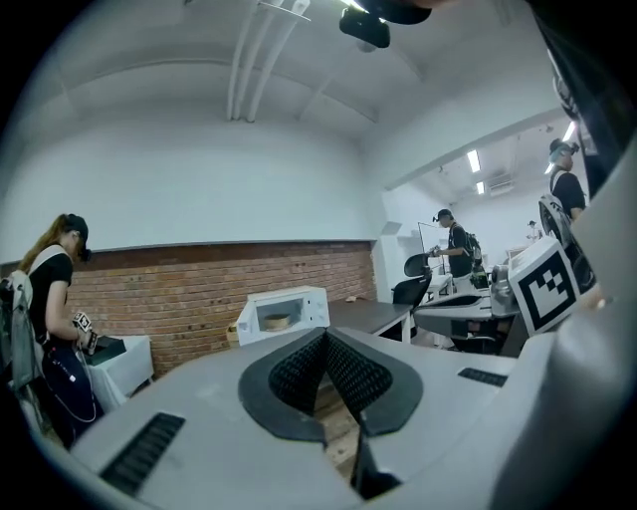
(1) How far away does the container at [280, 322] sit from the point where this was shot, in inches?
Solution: 33.2
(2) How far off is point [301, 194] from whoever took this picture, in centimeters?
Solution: 140.9
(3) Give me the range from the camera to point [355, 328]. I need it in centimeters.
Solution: 82.4
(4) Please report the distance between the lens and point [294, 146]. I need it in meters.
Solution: 1.446
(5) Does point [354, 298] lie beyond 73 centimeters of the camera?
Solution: yes
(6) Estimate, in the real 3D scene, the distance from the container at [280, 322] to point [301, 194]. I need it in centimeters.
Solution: 114.6
